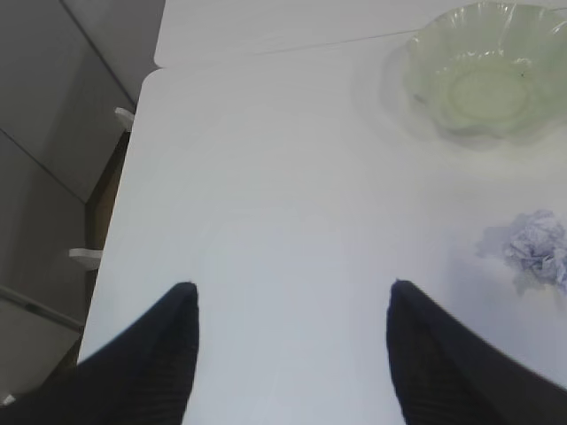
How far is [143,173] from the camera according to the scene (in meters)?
0.593

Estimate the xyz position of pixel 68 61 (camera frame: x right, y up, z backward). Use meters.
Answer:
(-0.677, 0.429, -1.381)

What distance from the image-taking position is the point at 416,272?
456 mm

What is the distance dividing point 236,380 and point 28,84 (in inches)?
45.81

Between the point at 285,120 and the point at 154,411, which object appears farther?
the point at 285,120

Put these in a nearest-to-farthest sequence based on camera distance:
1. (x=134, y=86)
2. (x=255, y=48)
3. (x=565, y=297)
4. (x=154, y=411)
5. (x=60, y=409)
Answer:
(x=60, y=409) < (x=154, y=411) < (x=565, y=297) < (x=255, y=48) < (x=134, y=86)

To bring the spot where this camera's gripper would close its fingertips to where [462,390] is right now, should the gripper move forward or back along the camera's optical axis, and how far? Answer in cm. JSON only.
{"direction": "back", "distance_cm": 4.9}

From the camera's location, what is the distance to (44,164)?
1.321 metres

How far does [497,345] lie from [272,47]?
0.508 m

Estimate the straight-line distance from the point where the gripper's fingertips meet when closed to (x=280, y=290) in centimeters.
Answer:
35.9

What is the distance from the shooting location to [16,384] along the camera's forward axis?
1.104 m

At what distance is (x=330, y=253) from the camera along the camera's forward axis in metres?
0.484

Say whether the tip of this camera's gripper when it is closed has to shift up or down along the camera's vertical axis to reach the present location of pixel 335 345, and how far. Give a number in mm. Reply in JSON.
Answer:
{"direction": "down", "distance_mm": 115}

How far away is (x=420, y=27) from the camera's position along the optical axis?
64.2cm

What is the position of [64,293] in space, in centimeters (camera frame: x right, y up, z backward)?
(-64.6, -28.1, -128.9)

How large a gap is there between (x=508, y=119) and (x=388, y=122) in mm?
140

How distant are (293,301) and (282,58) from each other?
1.235 ft

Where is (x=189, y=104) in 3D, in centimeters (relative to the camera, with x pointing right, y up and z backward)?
(-14.1, 13.7, -64.4)

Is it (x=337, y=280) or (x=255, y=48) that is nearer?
(x=337, y=280)

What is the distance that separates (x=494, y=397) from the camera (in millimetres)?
67

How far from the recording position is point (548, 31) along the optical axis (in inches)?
21.07

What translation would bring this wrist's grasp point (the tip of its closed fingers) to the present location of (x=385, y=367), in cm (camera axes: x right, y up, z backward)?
(9.4, -13.0, -29.5)

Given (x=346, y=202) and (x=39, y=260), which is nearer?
(x=346, y=202)

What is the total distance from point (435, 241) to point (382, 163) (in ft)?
0.384

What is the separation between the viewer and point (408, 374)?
0.101 metres

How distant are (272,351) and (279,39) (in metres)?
0.471

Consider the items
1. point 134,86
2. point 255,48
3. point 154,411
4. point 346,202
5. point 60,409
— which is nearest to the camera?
point 60,409
